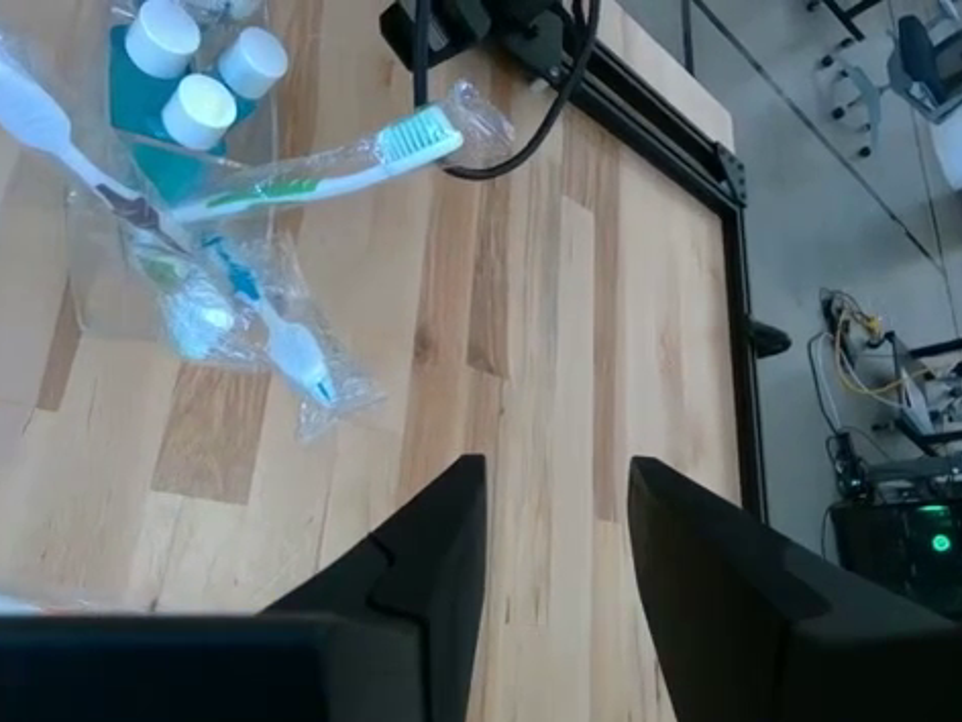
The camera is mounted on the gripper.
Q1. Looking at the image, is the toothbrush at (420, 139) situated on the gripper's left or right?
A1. Should be left.

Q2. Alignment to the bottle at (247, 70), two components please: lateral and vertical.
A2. 4.5 inches to the left and 3.0 inches up.

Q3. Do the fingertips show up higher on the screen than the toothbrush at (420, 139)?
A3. No.

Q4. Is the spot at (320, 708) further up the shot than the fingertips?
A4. No.

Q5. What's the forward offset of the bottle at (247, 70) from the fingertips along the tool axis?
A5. About 8.1 inches along the axis.

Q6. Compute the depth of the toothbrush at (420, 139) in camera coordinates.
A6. That's 8.4 inches.

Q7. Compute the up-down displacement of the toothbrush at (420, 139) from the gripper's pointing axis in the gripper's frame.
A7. 2.0 inches up.

